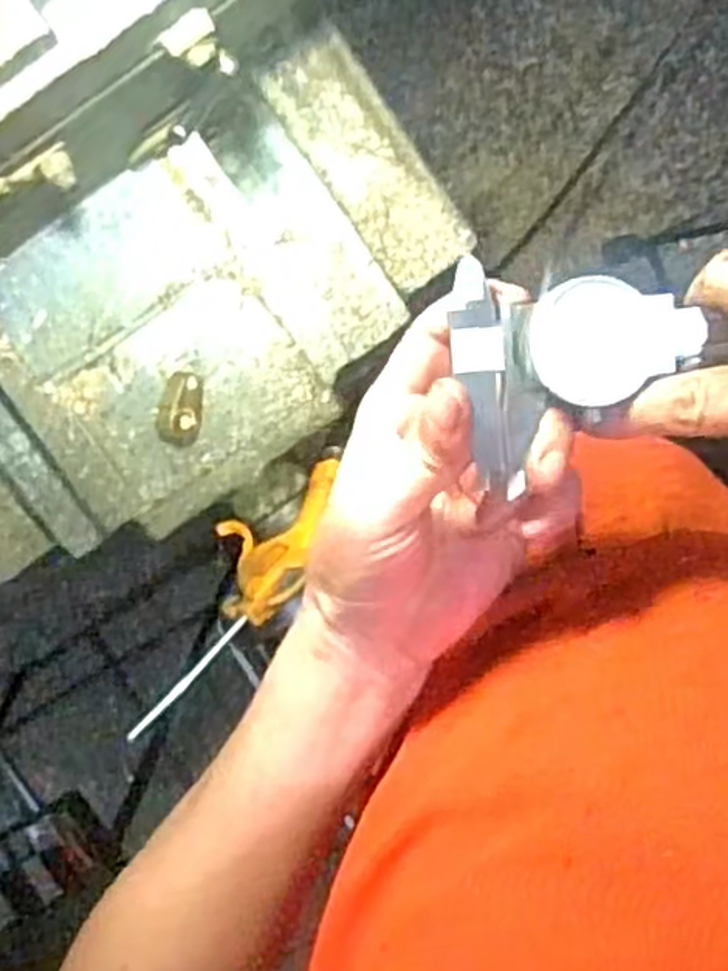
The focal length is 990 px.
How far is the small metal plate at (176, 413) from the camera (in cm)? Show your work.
Edge pixels: (189, 371), (173, 446)
Physical span ≈ 4.9 cm
Span in pixels = √((189 − 173)² + (446 − 371)²) = 77 px
Depth = focal length × physical span ÷ span in pixels = 990 × 4.9 ÷ 77 = 63.0 cm
